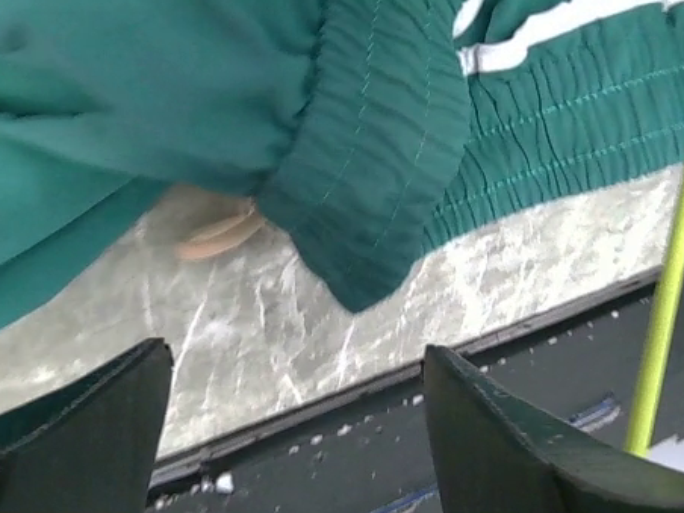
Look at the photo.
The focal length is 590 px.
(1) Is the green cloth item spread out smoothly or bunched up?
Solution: Bunched up
(2) What's the range from the camera to the spot @ (565, 24)?
Solution: 19.6 cm
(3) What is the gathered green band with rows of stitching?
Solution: An elastic waistband
(4) Can you tell how far the shorts @ (354, 221) is from the camera?
Solution: 14.8 cm
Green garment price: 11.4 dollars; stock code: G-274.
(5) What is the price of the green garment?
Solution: The green garment costs 11.4 dollars.
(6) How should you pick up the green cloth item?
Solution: Pinch a fold and lift gently
(7) From the spot @ (565, 24), how far is the shorts @ (354, 221)?
Solution: 10.6 cm
